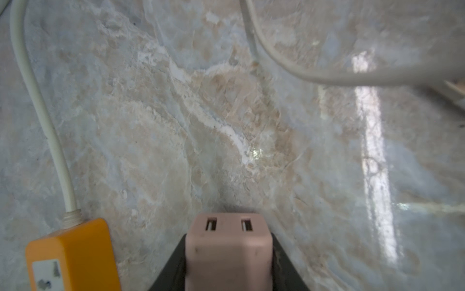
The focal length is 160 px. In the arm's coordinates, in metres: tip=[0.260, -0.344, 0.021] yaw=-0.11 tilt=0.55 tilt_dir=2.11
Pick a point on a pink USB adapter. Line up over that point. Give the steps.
Pink USB adapter: pixel (227, 242)
Going straight down, the gripper lands at: (229, 240)
Offset right in the image ≈ 0.008 m
Offset up in the image ≈ 0.013 m
Image right, in the arm's axes = (cos(yaw), sin(yaw)) = (cos(-0.11), sin(-0.11)) = (0.994, -0.110)
Image up, in the arm's axes = (-sin(yaw), cos(yaw)) = (0.110, 0.994)
Move = offset right × image right + offset up × image up = 0.008 × (0.994, -0.110) + 0.013 × (0.110, 0.994) = (0.009, 0.012) m
Target = tip + move = (0.260, -0.344) + (0.009, 0.012) = (0.269, -0.332) m
Distance to move = √(0.009² + 0.012²) = 0.015 m
Lined up before moving (within 0.02 m)? 0.015 < 0.02, so yes
